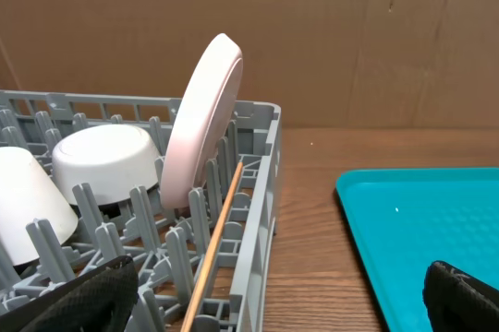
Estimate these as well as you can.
Q: Would a 35 cm advance of the TCP along its approach vector fall short of the teal tray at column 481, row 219? True or false?
A: false
Q: Sideways move to line up with the teal tray, please.
A: 25.5 cm to the right
